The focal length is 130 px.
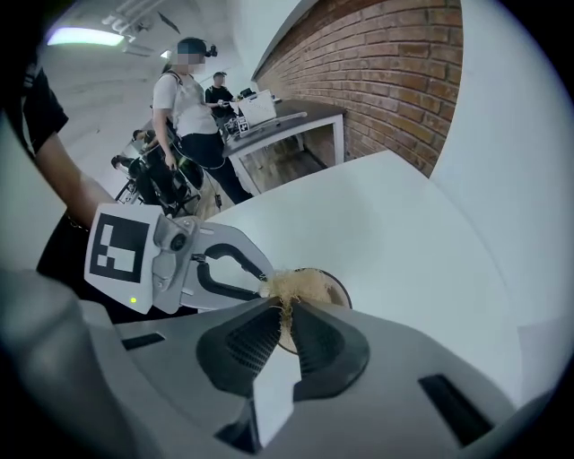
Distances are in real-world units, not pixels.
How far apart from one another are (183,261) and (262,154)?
7.618 feet

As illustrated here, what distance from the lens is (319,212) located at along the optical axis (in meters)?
0.27

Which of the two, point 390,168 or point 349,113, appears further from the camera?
point 349,113

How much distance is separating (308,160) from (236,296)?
1796mm

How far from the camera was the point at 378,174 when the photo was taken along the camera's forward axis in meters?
0.28

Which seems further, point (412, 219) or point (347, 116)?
point (347, 116)

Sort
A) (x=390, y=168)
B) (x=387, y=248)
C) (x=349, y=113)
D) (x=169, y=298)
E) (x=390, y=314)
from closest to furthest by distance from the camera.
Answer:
1. (x=169, y=298)
2. (x=390, y=314)
3. (x=387, y=248)
4. (x=390, y=168)
5. (x=349, y=113)

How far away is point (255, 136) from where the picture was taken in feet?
2.20

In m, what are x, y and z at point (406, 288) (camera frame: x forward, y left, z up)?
(0.158, -0.181, -0.092)

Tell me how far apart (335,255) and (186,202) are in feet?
9.27

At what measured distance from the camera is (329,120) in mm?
658

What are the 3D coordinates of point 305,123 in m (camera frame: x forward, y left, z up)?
(0.638, -0.095, 0.583)

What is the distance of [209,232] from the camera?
0.14 meters

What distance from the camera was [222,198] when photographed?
1.97 m

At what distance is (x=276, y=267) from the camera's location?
23.2 cm

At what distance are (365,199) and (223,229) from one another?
10.48 inches

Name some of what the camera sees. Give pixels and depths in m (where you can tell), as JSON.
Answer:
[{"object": "desk", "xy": [278, 125], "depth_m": 0.686}, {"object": "brick wall", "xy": [385, 72]}]

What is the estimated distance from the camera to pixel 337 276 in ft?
0.66
